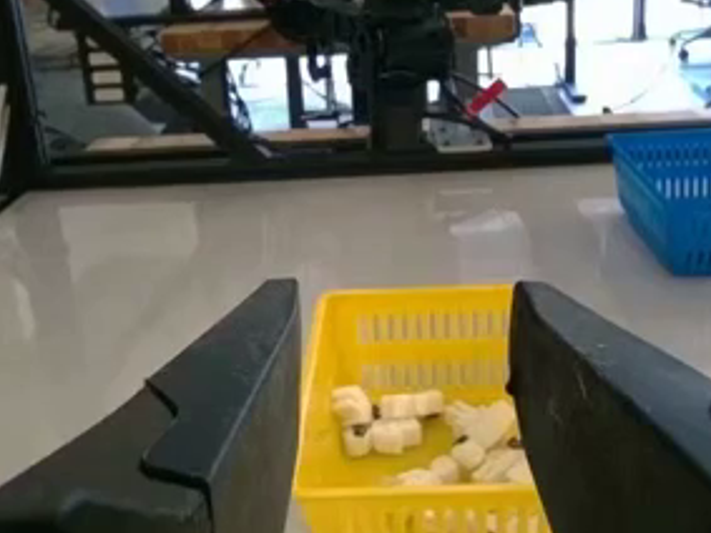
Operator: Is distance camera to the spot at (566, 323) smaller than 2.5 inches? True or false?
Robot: False.
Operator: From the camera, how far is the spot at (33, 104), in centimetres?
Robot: 76.0 centimetres.
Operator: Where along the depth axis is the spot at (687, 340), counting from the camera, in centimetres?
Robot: 49.1 centimetres.
